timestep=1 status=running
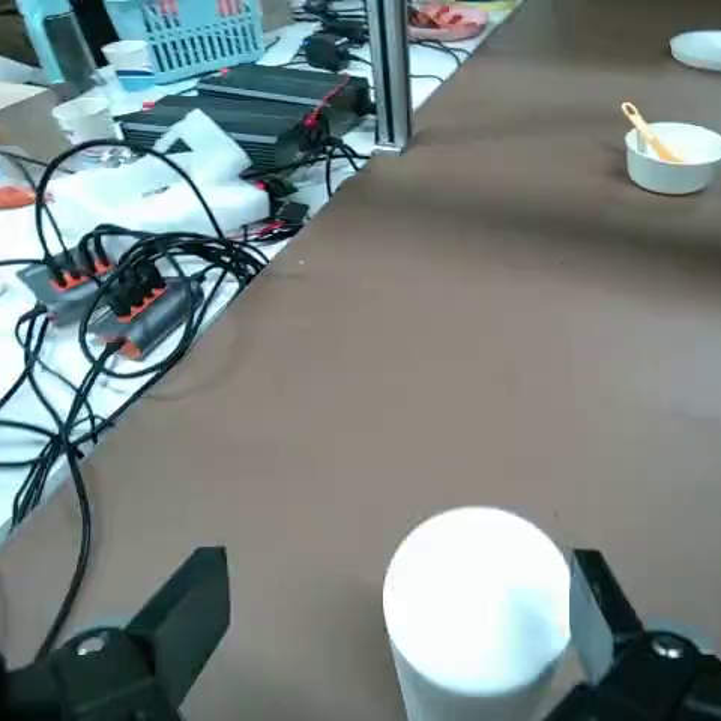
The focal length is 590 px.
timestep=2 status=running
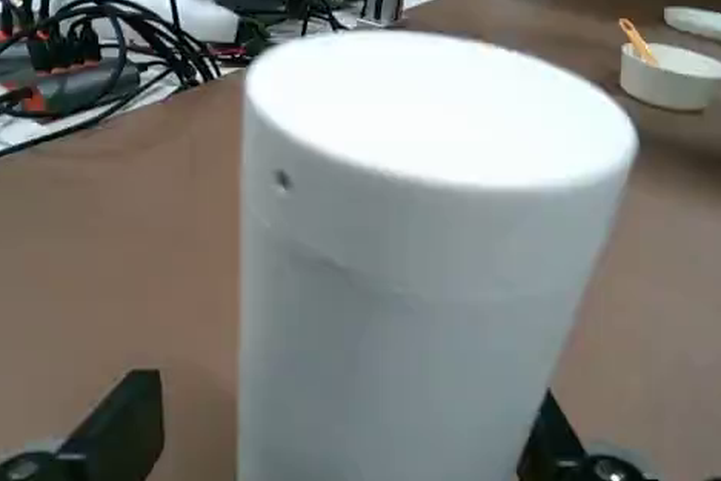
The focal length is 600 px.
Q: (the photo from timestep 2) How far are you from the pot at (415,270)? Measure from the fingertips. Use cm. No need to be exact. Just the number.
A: 9
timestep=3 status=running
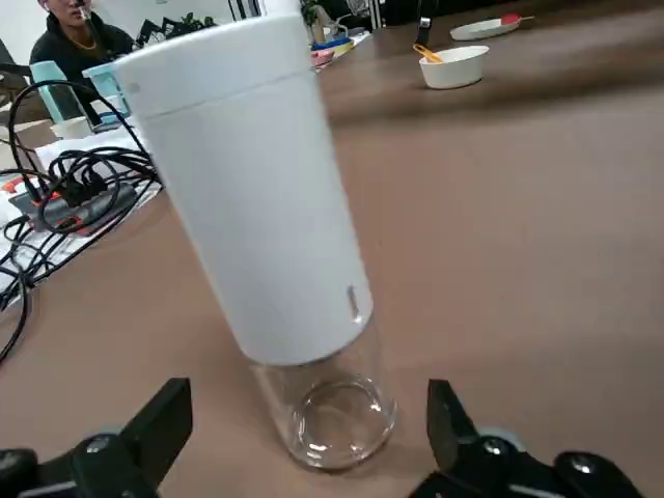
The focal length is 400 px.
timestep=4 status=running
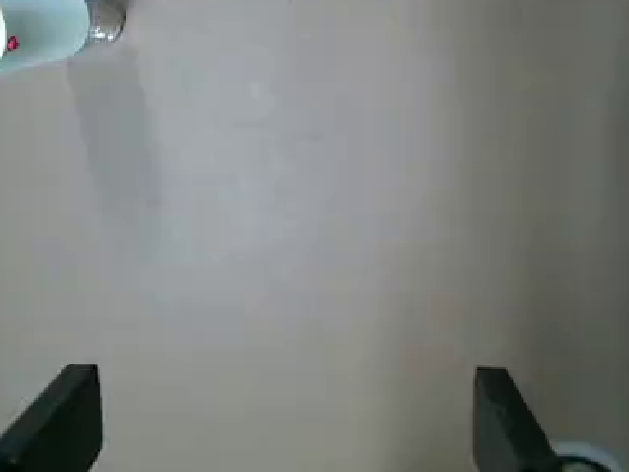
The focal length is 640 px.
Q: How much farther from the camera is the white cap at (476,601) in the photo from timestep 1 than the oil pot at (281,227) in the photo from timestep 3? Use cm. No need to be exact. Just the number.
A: 5
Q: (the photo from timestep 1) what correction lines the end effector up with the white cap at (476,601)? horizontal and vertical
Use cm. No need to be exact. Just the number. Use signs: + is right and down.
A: (+2, +2)
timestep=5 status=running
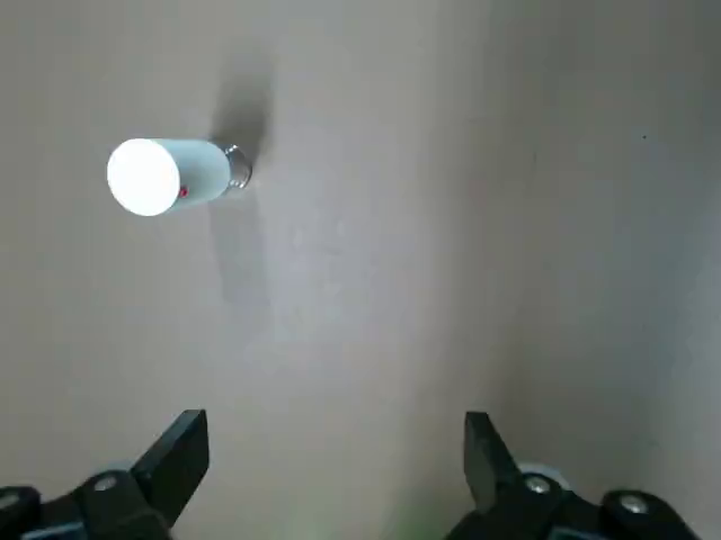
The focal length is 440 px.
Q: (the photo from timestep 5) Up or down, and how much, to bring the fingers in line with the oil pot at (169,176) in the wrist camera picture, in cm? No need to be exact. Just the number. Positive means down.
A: -10
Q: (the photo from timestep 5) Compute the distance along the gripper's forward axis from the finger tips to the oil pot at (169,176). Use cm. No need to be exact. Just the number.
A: 19
